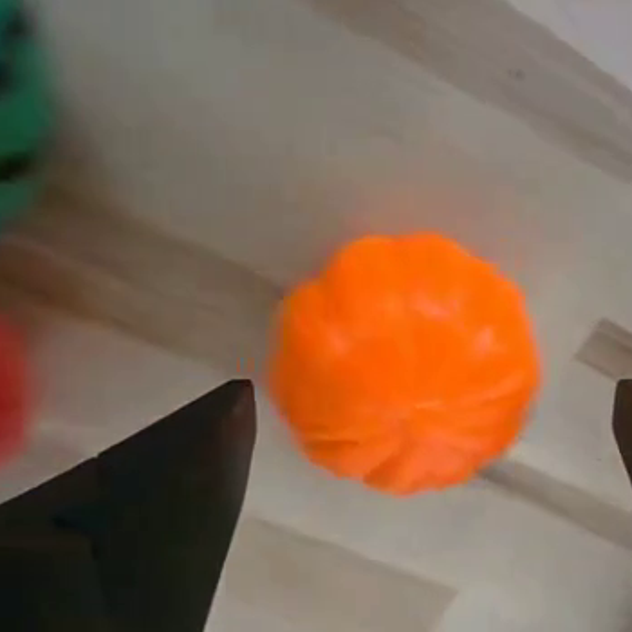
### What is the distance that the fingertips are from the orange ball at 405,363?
1.7 centimetres

